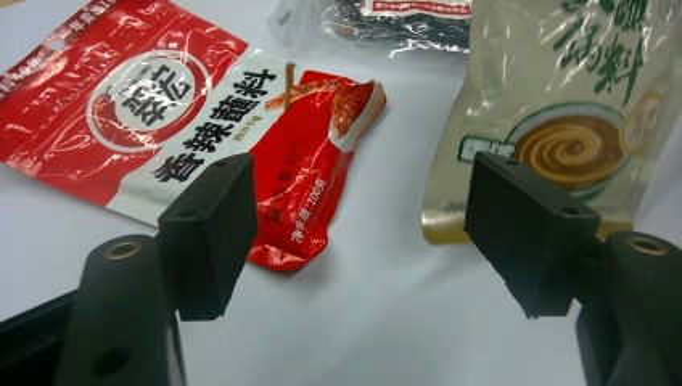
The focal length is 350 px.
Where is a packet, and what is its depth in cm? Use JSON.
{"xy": [143, 95], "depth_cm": 22.6}
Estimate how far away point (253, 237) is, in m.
0.104
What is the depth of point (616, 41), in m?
0.145
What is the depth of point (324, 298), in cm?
16.4
